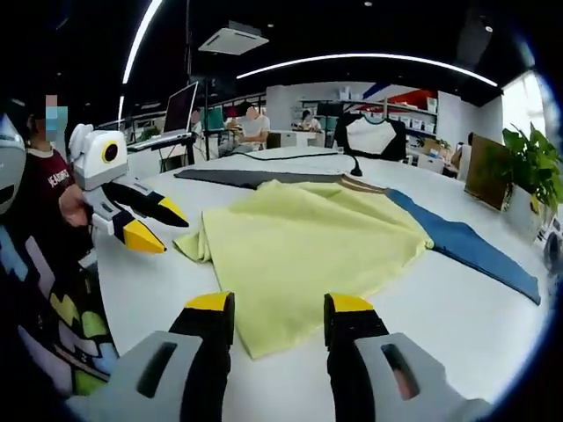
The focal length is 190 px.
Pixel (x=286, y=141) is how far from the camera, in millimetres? 3509 millimetres
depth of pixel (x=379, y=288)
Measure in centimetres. 14.1 centimetres
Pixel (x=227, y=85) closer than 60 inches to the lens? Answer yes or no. no
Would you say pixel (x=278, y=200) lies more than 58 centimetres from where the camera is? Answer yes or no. no
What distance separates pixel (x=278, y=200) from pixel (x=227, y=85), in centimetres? 221.2 centimetres
